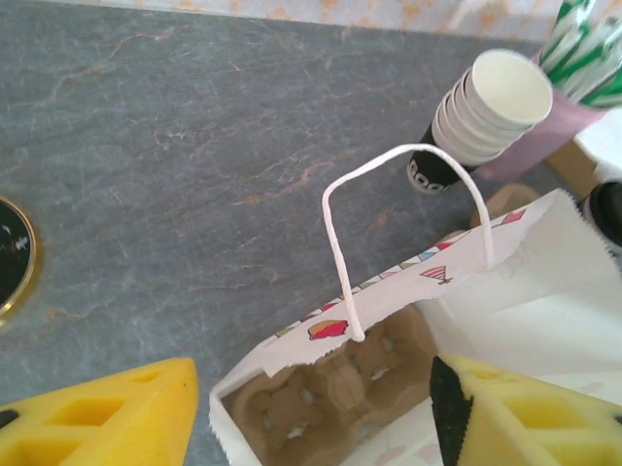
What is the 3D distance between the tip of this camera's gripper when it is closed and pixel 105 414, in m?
0.045

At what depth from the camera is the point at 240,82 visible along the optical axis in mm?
530

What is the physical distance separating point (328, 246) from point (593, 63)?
0.323 metres

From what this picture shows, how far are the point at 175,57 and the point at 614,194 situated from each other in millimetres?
566

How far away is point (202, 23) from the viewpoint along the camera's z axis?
21.93 inches

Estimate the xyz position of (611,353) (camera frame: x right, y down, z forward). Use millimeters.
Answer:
(184, 72, 228)

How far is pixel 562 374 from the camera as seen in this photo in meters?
0.262

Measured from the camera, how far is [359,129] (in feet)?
1.765

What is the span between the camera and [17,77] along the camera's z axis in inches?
18.41

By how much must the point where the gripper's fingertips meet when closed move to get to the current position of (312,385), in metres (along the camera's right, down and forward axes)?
(0.005, 0.116, 0.285)

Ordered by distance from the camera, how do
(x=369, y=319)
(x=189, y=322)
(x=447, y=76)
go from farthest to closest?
1. (x=447, y=76)
2. (x=189, y=322)
3. (x=369, y=319)

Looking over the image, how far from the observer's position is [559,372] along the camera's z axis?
26.4 centimetres

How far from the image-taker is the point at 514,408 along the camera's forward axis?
2.72 inches

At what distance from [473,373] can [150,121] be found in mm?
493

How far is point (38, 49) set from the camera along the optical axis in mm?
488

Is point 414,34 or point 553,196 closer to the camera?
point 553,196

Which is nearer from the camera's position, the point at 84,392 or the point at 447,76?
the point at 84,392

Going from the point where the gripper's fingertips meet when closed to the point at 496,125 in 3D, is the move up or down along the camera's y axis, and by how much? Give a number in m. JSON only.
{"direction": "up", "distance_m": 0.140}

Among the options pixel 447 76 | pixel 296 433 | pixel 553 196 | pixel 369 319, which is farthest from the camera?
pixel 447 76

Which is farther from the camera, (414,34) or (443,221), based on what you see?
(414,34)

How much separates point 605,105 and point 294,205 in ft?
1.170

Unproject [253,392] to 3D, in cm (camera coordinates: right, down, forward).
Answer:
(-5.1, 15.2, 36.5)

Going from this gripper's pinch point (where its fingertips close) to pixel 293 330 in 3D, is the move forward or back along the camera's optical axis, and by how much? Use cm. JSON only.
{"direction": "forward", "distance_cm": 10.4}

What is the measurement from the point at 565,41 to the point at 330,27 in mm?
344

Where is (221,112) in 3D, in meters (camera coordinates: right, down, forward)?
(-0.113, -0.161, 0.505)

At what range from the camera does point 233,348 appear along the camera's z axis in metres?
0.400

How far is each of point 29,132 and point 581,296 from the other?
0.558 meters
